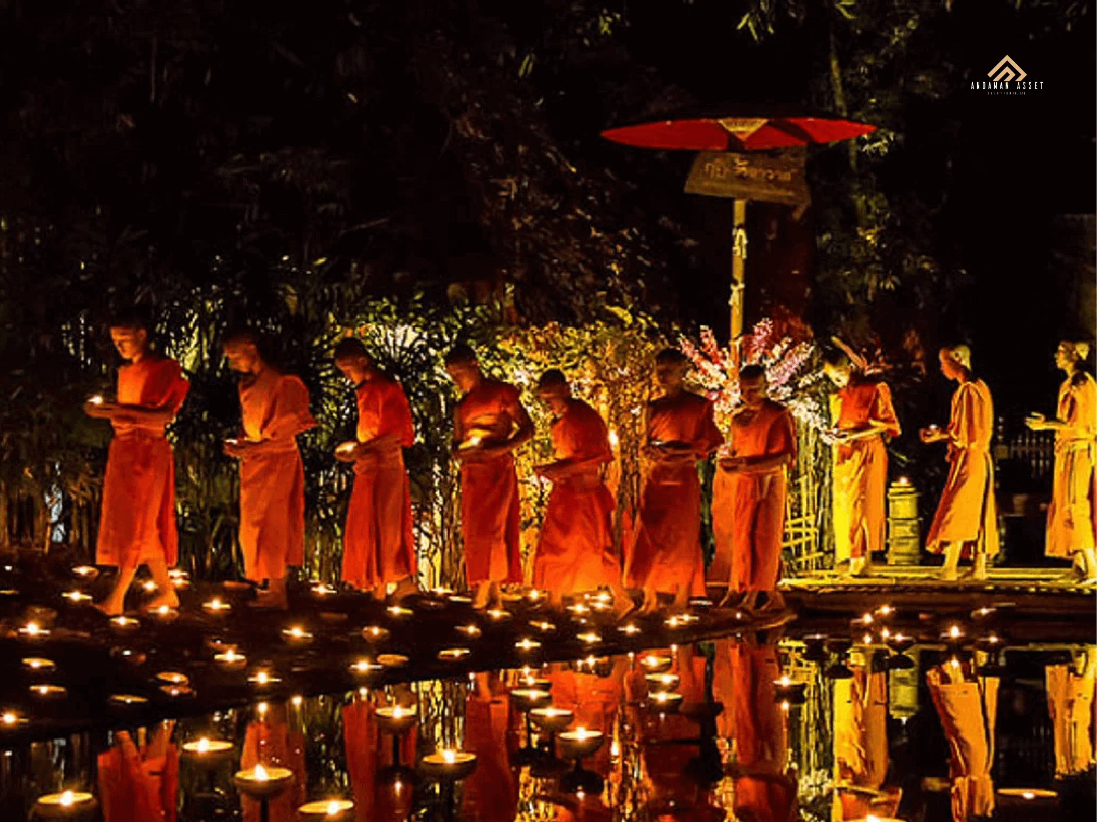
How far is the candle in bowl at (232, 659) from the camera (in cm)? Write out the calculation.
Opposite edges: (213, 659), (247, 659)
True span: about 16.1 cm
Apparent span = 247 - 213 = 34 px
Focal length: about 1850 px
Depth = focal length * true span / apparent span = 1850 * 16.1 / 34 = 876.0 cm
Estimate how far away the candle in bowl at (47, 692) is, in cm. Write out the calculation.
Opposite edges: (29, 690), (67, 690)
True span: about 16.2 cm
Apparent span = 67 - 29 = 38 px
Depth = focal length * true span / apparent span = 1850 * 16.2 / 38 = 788.7 cm
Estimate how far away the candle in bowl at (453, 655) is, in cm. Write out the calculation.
Opposite edges: (437, 656), (470, 653)
True span: about 17.1 cm
Apparent span = sqrt((470 - 437)^2 + (656 - 653)^2) = 33 px
Depth = focal length * true span / apparent span = 1850 * 17.1 / 33 = 958.6 cm
